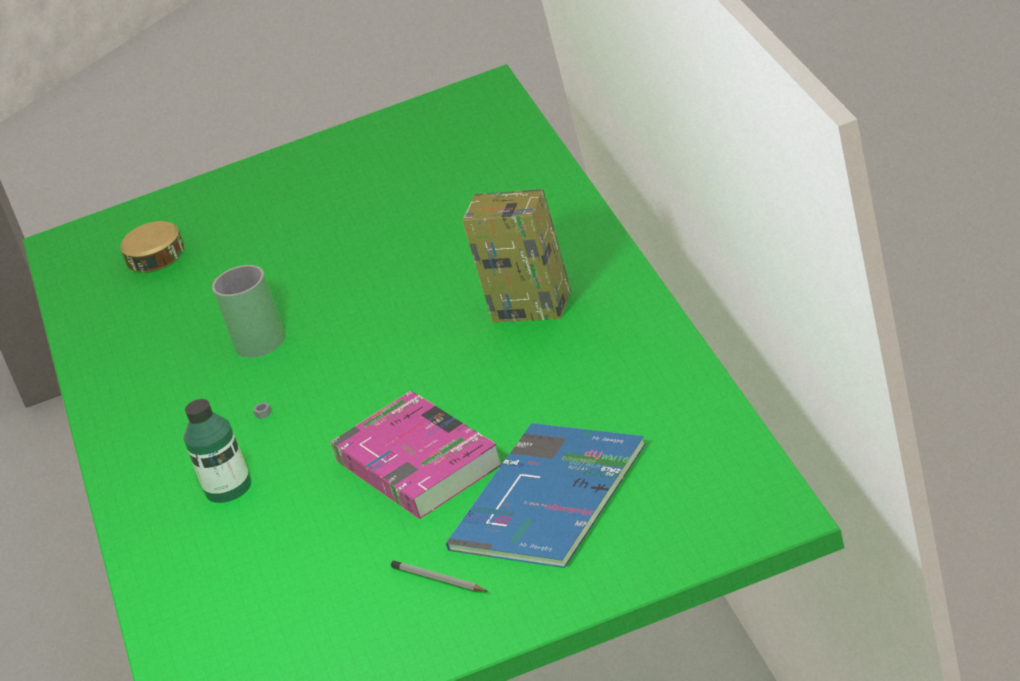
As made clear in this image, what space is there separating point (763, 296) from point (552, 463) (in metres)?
0.341

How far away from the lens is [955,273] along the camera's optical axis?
4563 mm

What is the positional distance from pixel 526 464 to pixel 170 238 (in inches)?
32.12

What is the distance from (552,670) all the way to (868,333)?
1561 millimetres

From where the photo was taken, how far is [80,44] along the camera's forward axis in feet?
20.375

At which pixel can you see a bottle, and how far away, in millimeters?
[215,454], 2851 millimeters

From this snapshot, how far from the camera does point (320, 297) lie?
3.220m

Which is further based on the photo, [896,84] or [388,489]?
[896,84]

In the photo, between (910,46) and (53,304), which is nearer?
(53,304)

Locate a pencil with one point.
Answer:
(437,576)

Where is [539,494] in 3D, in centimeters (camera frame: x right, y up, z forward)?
(3.3, -17.3, 273.7)

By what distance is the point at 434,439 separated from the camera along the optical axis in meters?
2.839

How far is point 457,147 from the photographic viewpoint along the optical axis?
3.462 m

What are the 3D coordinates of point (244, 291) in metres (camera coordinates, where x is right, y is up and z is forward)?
(-0.338, 0.062, 3.085)

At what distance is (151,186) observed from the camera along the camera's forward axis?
5619 mm

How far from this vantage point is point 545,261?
2.992 metres

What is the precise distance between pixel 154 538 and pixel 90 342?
486mm

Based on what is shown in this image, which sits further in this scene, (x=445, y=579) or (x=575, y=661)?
(x=575, y=661)

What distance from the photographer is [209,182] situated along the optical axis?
11.673ft
